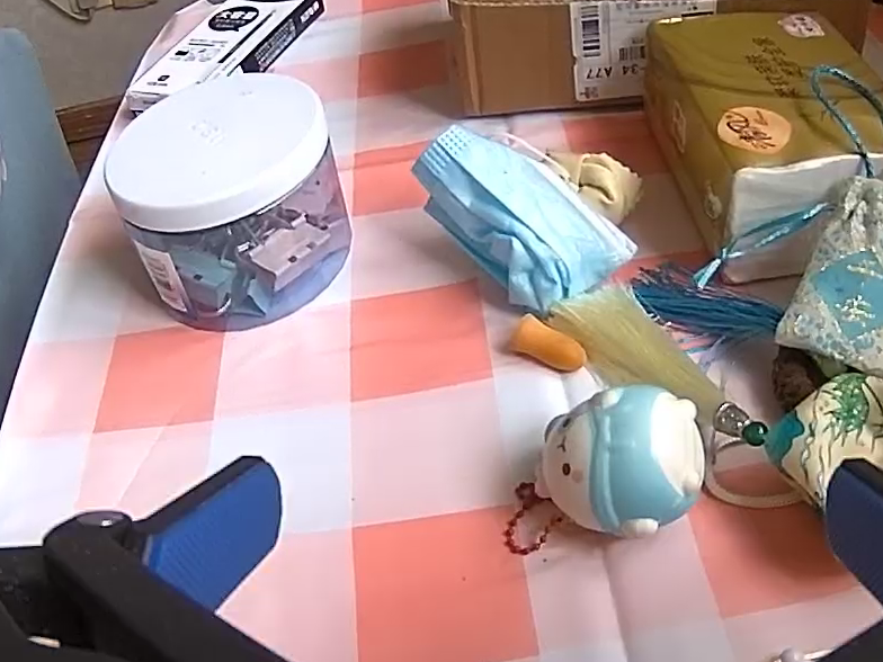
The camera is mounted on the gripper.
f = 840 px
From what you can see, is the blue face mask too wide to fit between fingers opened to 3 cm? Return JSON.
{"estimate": true}
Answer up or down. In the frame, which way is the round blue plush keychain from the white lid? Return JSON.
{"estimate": "down"}
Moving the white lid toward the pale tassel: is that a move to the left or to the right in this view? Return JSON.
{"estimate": "right"}
